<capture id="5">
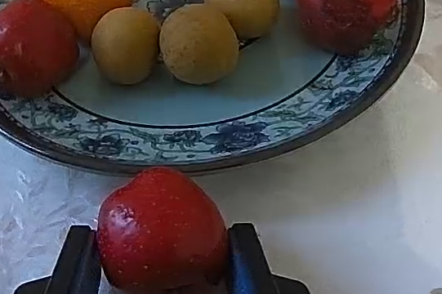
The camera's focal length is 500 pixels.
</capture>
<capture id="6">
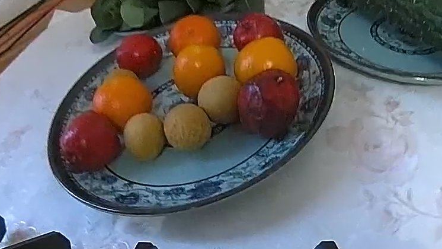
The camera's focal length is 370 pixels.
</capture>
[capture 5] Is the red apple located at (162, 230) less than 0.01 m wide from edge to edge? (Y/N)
N
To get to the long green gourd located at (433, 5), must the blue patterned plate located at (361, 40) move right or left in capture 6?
right
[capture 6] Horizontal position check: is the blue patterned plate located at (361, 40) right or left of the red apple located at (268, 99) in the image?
right
